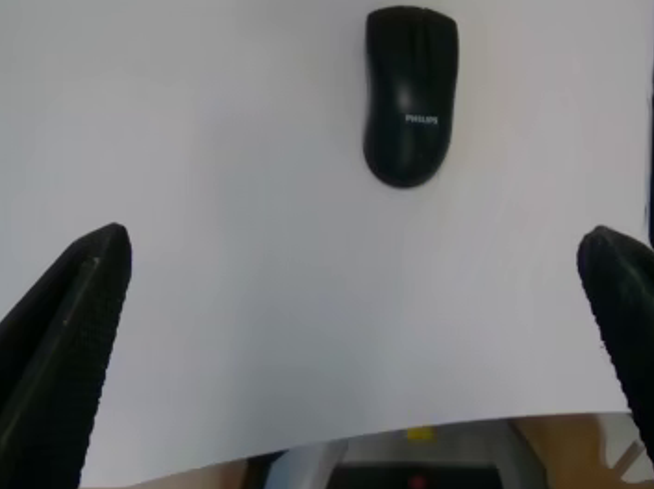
required jaw opening for the mouse (cm): 5.0
the mouse depth from viewpoint (cm): 35.8
the mouse overall length (cm): 10.7
